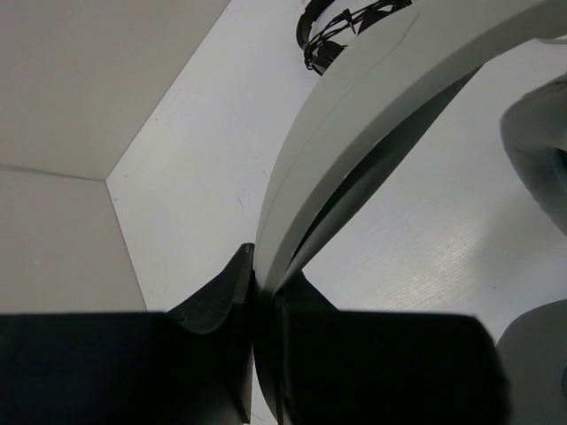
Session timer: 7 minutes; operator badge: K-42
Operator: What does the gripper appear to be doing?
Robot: It seems to be grasping a curved, pale grey band-like object.
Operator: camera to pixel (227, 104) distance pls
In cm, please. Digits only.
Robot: 59.4
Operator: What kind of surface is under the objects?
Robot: A plain white or pale grey surface
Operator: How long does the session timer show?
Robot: 7 minutes
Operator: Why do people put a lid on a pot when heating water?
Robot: A lid traps heat, so the water boils sooner.
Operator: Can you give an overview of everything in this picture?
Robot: A dark two-fingered gripper reaches in from the bottom and has a big, curved, pale grey band between its fingers. Rounded grey shapes sit at the right, and a black curved item with thin dark strands lies near the top. All of this is above a plain pale surface, with a greyish area beyond its edge at the left.
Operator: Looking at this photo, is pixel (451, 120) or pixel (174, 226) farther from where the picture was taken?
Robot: pixel (174, 226)
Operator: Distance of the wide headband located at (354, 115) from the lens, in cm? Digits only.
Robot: 7.7
